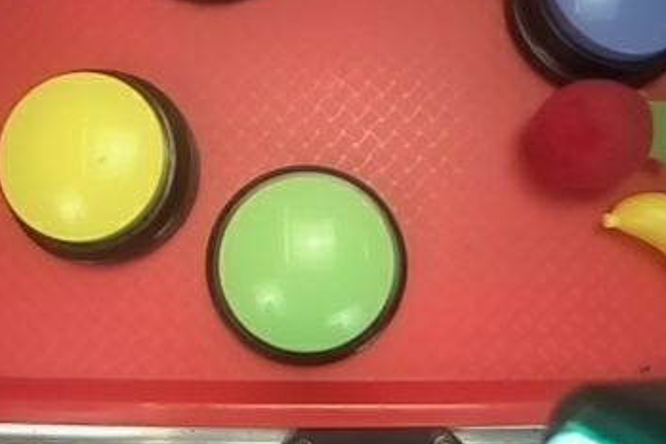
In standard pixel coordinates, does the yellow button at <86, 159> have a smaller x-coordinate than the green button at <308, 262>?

yes

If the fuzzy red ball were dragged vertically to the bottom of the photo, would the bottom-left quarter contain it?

no

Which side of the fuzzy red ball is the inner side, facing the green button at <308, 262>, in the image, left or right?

left

